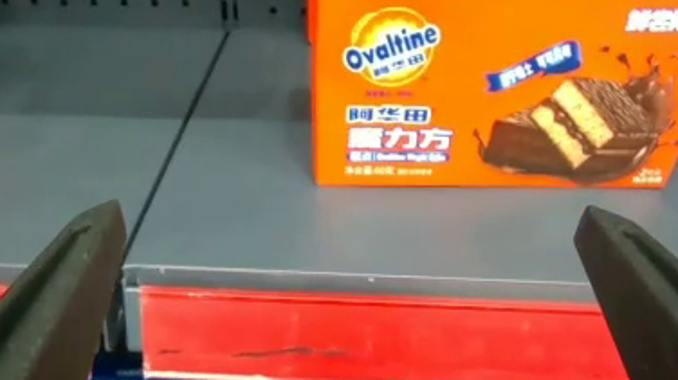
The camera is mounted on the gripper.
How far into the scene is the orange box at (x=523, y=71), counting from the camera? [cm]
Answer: 28.4
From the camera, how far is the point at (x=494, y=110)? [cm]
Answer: 29.5
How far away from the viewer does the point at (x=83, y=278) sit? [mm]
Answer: 99
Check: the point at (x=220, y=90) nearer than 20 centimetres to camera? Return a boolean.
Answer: false
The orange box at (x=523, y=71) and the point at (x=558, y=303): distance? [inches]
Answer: 4.3
